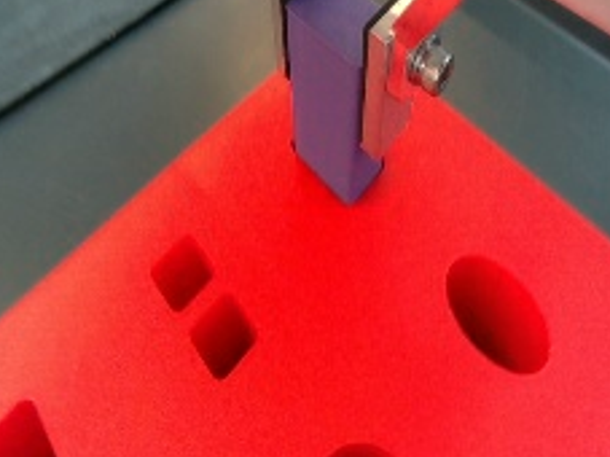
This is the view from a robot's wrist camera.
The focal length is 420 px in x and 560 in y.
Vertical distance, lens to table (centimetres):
19
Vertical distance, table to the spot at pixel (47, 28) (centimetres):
2
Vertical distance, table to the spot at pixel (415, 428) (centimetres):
5
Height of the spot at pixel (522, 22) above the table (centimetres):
0
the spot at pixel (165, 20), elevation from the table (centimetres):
0
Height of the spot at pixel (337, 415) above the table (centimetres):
5
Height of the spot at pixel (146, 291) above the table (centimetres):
5
